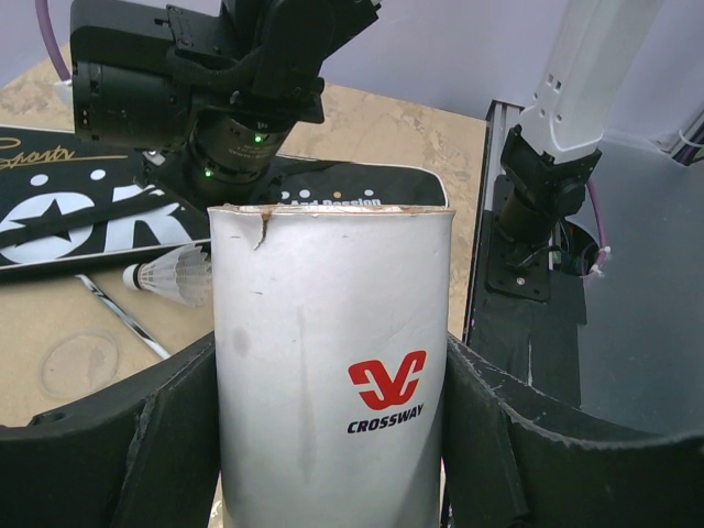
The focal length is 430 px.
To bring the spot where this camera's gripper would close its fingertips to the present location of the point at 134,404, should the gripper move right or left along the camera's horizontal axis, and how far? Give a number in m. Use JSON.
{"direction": "left", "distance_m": 0.034}

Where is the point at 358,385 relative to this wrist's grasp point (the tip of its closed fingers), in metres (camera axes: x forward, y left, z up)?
(-0.058, -0.008, 0.000)

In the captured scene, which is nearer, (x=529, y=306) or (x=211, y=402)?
(x=211, y=402)

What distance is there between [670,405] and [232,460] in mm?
466

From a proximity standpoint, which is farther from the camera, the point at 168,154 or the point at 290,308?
the point at 168,154

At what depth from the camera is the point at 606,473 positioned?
4.6cm

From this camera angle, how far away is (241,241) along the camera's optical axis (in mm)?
90

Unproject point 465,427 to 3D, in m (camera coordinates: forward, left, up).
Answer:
(0.099, -0.025, -0.037)

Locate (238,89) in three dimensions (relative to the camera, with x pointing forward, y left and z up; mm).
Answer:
(231, 66, 96)

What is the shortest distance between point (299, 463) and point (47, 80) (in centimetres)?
77.8

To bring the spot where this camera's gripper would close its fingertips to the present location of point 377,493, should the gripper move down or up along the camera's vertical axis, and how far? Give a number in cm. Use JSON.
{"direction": "down", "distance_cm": 2.6}

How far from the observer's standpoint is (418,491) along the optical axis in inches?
4.09

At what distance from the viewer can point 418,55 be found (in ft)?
2.24

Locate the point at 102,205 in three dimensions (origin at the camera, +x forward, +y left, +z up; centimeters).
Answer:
(46.9, 28.3, 6.9)

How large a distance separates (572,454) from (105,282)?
479mm

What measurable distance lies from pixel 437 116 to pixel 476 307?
0.36 meters

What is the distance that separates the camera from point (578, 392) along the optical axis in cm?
41.2

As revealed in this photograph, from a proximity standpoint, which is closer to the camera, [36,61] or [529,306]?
[529,306]

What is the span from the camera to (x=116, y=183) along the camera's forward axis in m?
0.49

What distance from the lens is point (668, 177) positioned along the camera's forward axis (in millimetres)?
637

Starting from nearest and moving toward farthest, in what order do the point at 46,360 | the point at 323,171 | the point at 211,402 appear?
the point at 211,402 → the point at 46,360 → the point at 323,171

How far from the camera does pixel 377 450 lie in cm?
9.4

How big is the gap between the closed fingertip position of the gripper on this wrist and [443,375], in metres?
0.05

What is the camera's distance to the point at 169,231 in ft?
1.48

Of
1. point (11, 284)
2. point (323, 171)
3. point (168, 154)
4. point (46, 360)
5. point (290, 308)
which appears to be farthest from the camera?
point (323, 171)

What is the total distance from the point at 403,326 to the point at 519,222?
434 millimetres

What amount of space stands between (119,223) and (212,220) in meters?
0.42
